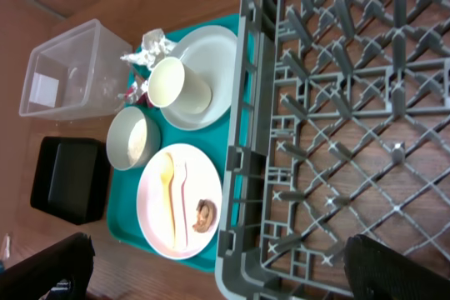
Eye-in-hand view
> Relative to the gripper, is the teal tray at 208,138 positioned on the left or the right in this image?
Left
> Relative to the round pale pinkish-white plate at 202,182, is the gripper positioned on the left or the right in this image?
Right
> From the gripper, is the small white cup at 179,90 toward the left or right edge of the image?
Left
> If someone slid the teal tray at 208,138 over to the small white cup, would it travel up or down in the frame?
Up
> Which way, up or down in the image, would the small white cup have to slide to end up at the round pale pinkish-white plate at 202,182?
Down
